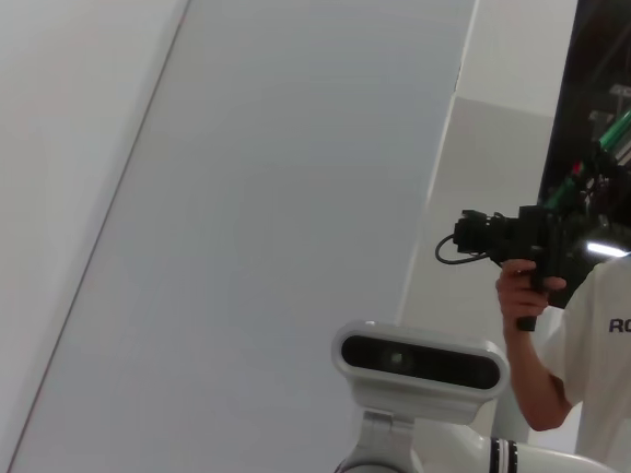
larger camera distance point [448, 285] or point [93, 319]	point [448, 285]
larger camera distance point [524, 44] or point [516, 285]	point [524, 44]
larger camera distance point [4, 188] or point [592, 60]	point [592, 60]
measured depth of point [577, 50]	5.09 m
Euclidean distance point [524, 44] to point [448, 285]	0.82 m
